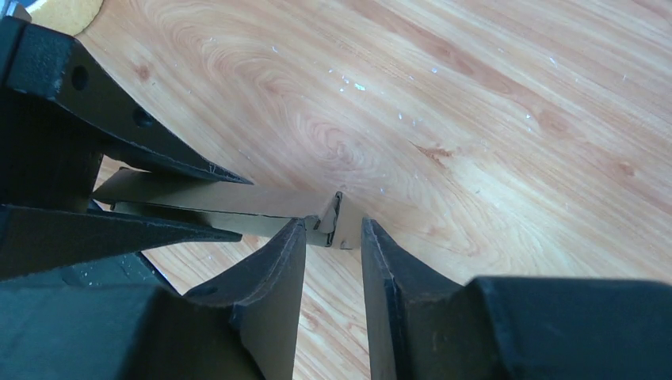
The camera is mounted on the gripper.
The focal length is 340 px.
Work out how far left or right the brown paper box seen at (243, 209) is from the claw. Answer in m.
0.035 m left

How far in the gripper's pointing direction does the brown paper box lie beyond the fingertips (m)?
0.012 m

